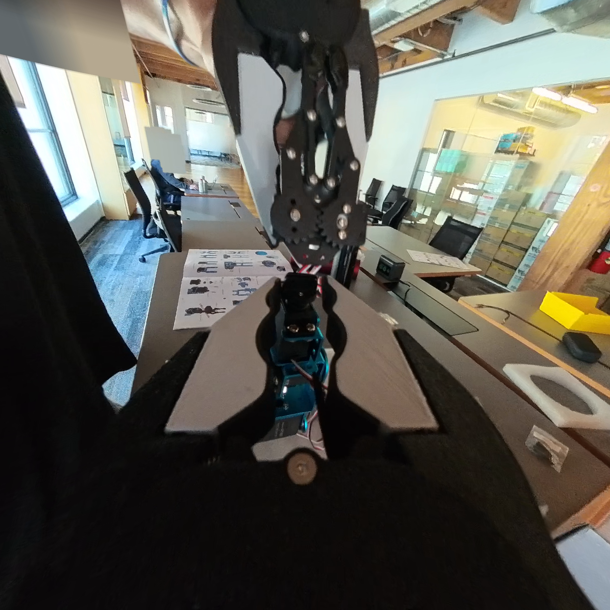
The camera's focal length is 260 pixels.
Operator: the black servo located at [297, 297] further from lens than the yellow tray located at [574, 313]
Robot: nope
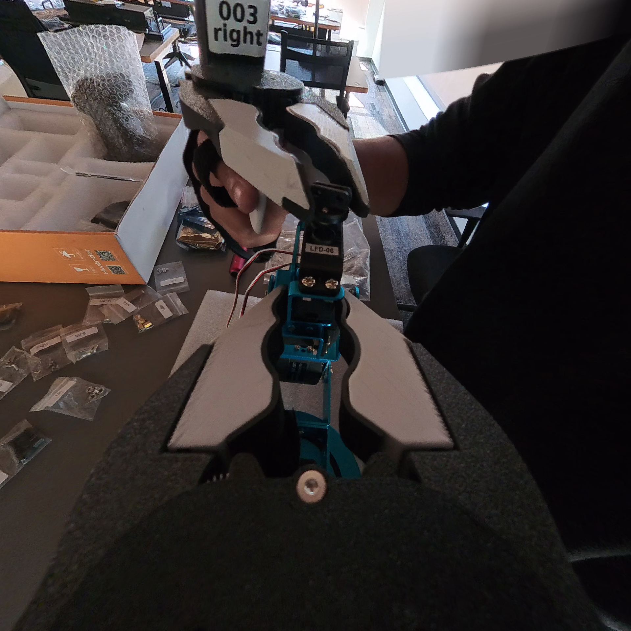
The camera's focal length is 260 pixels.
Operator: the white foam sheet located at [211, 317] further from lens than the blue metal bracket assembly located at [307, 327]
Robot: yep
